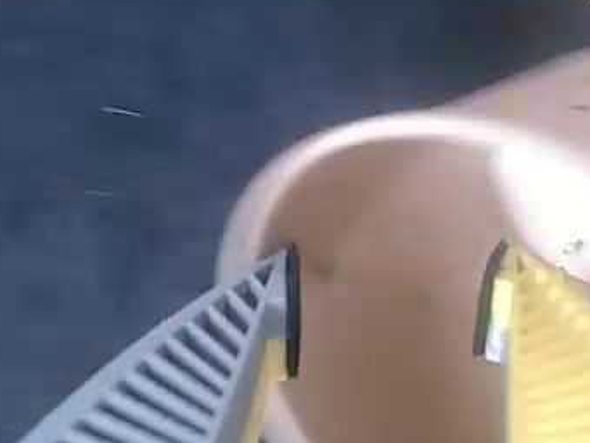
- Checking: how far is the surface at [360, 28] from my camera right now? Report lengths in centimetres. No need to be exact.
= 18
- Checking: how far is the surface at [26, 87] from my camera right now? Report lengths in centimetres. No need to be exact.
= 20
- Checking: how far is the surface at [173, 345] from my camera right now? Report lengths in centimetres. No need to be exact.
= 11
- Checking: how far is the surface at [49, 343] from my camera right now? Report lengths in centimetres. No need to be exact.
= 23
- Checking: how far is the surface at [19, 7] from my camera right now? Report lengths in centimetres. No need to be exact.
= 19
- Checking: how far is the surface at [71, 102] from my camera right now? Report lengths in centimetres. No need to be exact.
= 20
